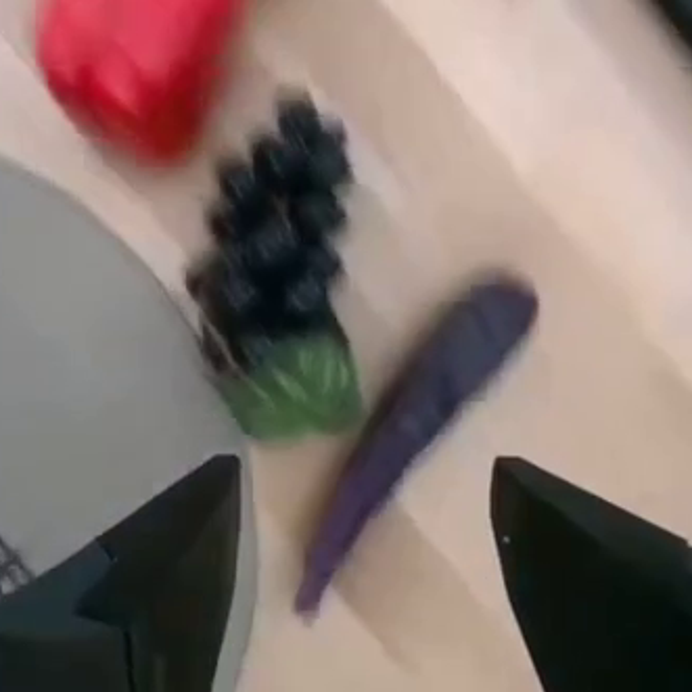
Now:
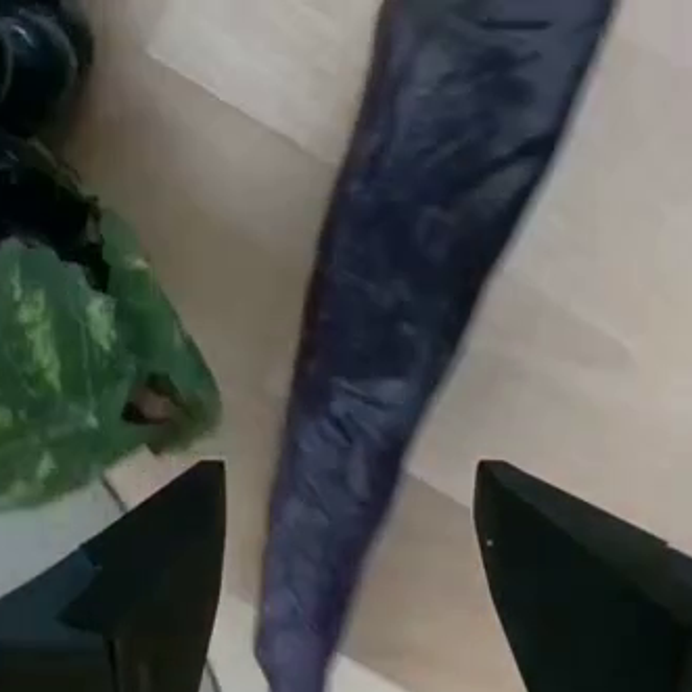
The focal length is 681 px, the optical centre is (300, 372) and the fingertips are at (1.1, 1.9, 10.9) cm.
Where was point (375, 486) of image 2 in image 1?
[391, 476]
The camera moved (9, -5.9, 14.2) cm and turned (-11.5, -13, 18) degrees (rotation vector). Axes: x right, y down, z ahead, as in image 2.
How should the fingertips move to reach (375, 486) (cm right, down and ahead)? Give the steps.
Same point in image 1: (391, 476)
Lens distortion: small
Corrected for the turn = (391, 476) rotated by (11.5, 13, -18) degrees = (561, 282)
Shift in y = 282 - 486 = -204 px
Pixels from centre = 282 - 372 = -90 px
Depth = (focal length · move down - pixels from centre · move ahead) / shift = (681 · (-5.9) - (-90) · 14.2) / (-204) = (-4017.9 - (-1278)) / (-204) = -2739.9 / (-204) = 13.4 cm
Right of the camera = (x - centre x) · depth / focal length = (375 - 300) · 13.4 / 681 = 1.5 cm
Down from the camera = (y - centre y) · depth / focal length = (486 - 372) · 13.4 / 681 = 2.2 cm
From the fingertips = (right, down, depth) - fingertips = (1.5, 2.2, 13.4) - (1.1, 1.9, 10.9) = (0.4, 0.3, 2.5) cm
Between the fingers? no
